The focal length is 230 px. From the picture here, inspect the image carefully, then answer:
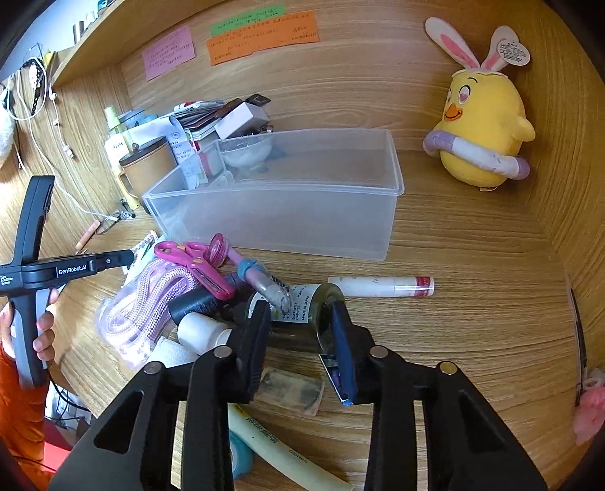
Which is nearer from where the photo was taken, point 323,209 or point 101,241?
point 323,209

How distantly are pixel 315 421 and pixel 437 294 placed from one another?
13.0 centimetres

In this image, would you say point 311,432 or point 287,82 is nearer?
point 311,432

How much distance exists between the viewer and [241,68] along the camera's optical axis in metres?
0.321

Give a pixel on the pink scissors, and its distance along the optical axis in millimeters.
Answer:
(193, 261), 199 millimeters

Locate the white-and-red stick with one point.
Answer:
(382, 286)

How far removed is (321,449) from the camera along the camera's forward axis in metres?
0.099

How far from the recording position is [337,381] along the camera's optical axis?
0.126 meters

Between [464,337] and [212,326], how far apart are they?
0.179 metres

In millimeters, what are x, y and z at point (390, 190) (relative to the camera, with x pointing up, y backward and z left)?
(40, -143, -61)

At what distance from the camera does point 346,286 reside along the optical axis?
174 millimetres

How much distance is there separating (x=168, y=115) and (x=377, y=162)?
350 millimetres

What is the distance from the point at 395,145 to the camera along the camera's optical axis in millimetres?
366

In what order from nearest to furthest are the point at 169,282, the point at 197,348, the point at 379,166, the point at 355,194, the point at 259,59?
the point at 197,348
the point at 355,194
the point at 169,282
the point at 379,166
the point at 259,59

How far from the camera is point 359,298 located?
0.174 metres

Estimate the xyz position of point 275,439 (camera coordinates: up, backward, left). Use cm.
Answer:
(-10.5, -9.9, 1.3)

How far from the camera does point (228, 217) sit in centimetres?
20.9

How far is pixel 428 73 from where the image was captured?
0.832ft

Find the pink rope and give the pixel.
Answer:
(151,298)

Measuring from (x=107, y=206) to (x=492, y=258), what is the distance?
2.188 ft

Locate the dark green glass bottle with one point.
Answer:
[306, 306]
